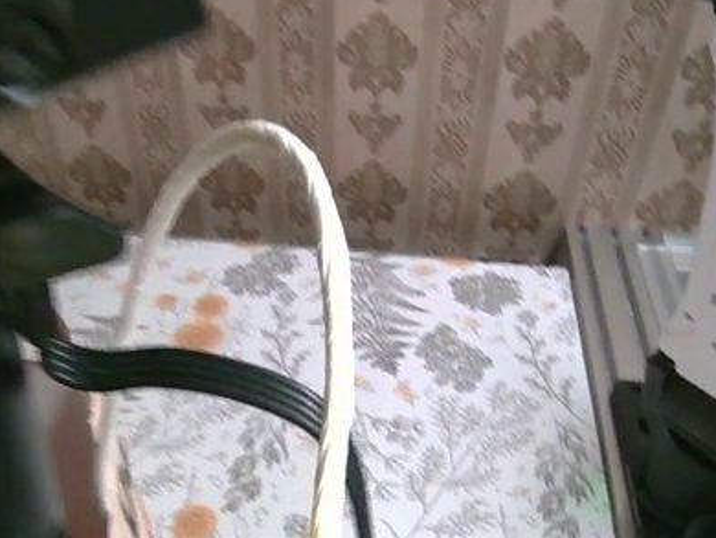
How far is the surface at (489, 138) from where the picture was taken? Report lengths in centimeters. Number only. 66.4
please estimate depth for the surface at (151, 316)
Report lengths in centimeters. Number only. 59.2
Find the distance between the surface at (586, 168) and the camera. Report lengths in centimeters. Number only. 67.1
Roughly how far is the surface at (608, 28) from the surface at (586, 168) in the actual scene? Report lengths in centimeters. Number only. 12.3
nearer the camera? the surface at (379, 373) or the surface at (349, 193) surface at (379, 373)
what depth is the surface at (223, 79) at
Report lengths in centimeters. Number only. 65.9
